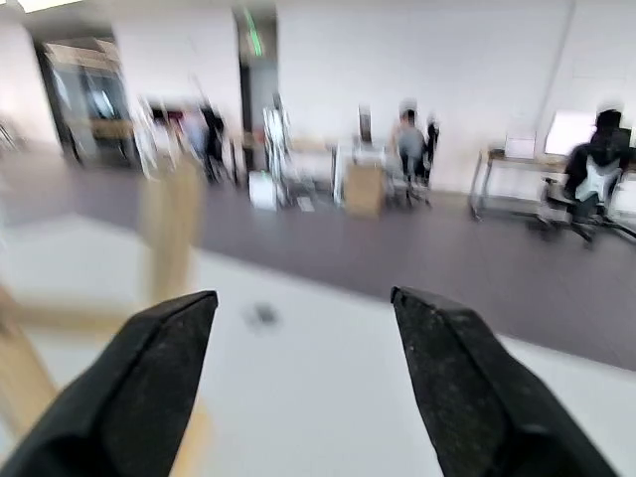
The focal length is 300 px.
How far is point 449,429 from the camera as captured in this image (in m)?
0.067

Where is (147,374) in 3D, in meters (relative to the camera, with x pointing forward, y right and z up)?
(0.062, -0.034, -0.022)

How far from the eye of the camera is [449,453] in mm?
67

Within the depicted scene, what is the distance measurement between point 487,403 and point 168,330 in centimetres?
6.9

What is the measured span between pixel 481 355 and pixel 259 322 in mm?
382

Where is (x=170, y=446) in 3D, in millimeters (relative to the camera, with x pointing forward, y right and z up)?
(70, -33, -42)

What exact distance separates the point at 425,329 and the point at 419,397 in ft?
0.063

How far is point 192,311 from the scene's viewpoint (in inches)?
3.29

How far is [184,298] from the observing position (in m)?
0.089

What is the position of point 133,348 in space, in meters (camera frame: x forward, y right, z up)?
(0.063, -0.037, -0.017)

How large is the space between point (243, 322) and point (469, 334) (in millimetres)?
383

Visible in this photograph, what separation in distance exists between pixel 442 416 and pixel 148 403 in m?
0.065

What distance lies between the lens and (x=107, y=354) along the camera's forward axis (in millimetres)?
62

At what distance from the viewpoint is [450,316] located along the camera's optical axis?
7.1cm

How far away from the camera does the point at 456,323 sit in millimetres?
69

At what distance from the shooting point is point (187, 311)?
81 mm

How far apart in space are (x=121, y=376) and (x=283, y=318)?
0.380 meters

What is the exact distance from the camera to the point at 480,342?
0.209 ft
